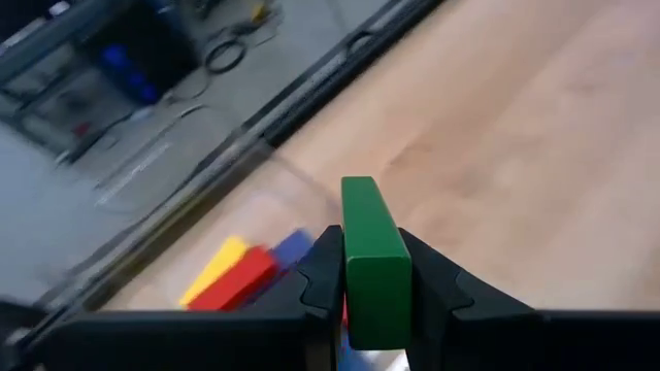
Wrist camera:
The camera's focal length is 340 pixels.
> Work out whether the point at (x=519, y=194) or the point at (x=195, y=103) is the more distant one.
Of the point at (x=519, y=194) and the point at (x=195, y=103), the camera is farther from the point at (x=195, y=103).
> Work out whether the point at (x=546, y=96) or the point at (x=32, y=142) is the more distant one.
Of the point at (x=546, y=96) and the point at (x=32, y=142), the camera is farther from the point at (x=32, y=142).
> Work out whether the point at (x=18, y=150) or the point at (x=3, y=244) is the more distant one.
Of the point at (x=18, y=150) and the point at (x=3, y=244), the camera is farther from the point at (x=18, y=150).
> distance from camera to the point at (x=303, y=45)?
In camera coordinates, the point at (x=303, y=45) has a depth of 6.5 ft.
